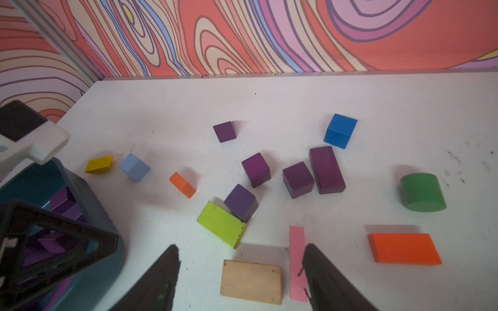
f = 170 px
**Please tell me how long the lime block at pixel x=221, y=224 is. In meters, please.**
0.063

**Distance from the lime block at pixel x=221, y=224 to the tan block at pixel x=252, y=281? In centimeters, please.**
7.1

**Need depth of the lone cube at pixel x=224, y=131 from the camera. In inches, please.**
11.5

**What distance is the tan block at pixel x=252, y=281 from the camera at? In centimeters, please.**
17.3

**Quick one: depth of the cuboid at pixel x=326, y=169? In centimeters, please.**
22.9

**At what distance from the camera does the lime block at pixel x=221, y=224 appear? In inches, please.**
8.8

